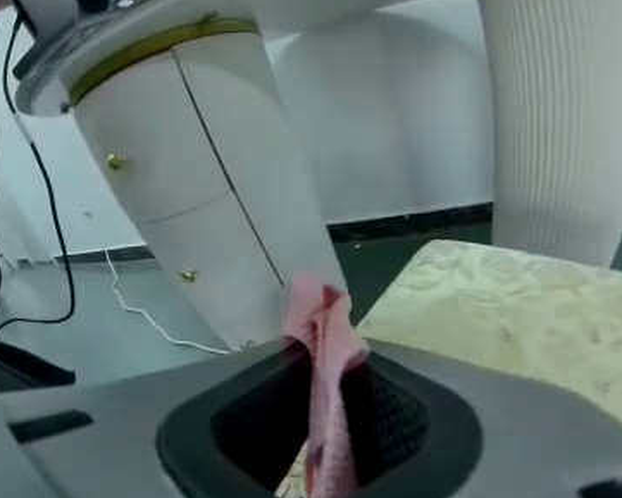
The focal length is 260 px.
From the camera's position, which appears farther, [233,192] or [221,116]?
[233,192]

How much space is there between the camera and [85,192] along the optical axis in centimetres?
123.5

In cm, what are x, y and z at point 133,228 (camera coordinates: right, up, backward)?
(-100.6, 9.2, -132.0)

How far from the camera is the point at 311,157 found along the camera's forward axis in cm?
86.0

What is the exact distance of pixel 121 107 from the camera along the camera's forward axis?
288 millimetres

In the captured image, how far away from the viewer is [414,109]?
0.681 meters

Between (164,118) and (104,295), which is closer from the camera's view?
(164,118)

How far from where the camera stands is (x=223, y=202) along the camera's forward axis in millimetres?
404

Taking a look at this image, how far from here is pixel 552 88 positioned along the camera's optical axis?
0.784 ft

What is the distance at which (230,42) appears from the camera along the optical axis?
1.041ft

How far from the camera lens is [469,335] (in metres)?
0.161

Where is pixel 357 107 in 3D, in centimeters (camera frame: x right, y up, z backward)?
(14.3, 43.4, -71.7)

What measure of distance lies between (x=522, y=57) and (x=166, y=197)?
0.586 meters

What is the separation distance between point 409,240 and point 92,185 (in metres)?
1.646

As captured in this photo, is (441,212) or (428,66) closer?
(428,66)

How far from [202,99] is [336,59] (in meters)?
0.516

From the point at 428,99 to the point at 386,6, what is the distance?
295 mm
